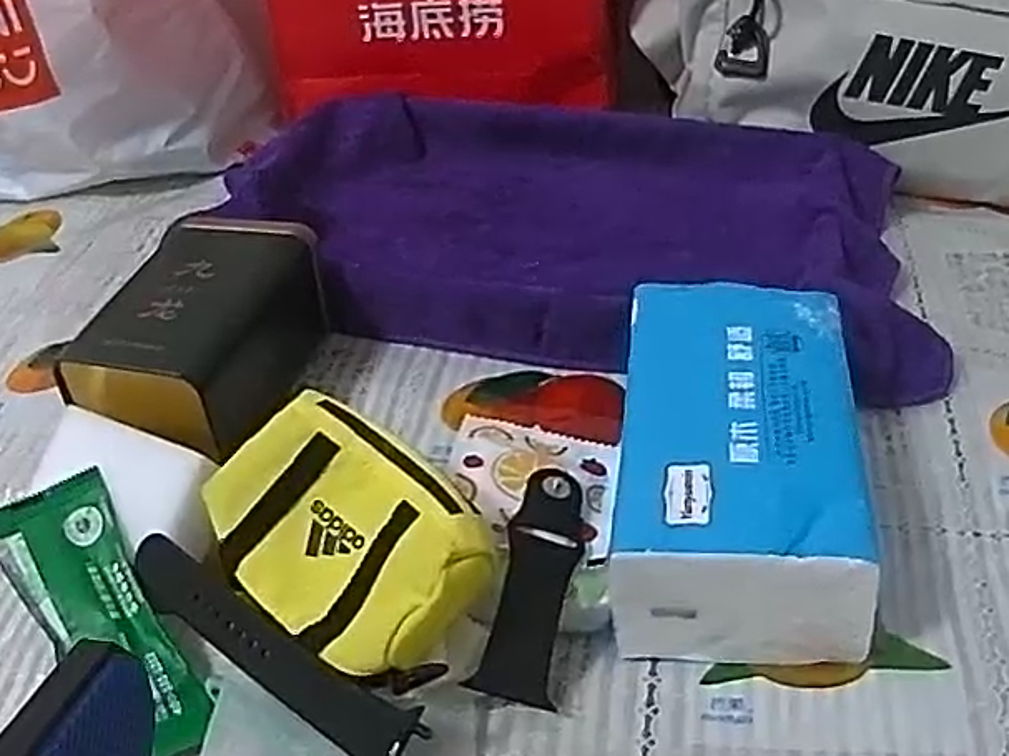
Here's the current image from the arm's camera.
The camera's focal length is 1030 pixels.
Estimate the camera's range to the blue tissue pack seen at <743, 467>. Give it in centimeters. It's 33.9 cm away.
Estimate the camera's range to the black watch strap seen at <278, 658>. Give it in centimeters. It's 31.3 cm away.
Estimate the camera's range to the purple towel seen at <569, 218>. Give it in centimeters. It's 58.8 cm away.
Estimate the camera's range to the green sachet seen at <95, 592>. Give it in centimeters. It's 33.9 cm away.
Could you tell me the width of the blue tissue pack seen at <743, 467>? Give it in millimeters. 85 mm, roughly.
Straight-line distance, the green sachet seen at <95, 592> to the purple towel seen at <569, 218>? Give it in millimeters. Straight line: 344 mm.
